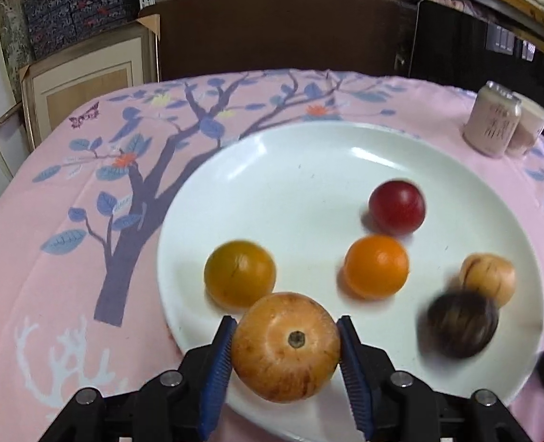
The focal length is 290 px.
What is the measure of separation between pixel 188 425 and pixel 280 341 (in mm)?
44

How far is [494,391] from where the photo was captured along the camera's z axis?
0.10 metres

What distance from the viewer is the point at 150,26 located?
756 mm

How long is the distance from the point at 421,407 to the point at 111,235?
22.6 cm

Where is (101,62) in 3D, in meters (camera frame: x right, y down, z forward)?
(-0.608, -0.586, 0.797)

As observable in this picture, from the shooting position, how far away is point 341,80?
408mm

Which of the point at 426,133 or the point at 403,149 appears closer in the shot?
the point at 403,149

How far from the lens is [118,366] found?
0.449 ft

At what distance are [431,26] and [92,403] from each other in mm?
3082

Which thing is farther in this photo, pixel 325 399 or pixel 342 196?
pixel 342 196

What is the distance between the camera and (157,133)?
303 millimetres

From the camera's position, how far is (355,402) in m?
0.08

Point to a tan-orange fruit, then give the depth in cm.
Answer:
[287,353], 9.1 cm

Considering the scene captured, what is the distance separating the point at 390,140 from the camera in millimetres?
245

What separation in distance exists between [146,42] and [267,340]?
1.04m

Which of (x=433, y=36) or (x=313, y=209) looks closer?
(x=313, y=209)

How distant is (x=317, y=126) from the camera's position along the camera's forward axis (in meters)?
0.25

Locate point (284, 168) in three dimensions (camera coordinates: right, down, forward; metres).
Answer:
(0.010, -0.043, 0.236)
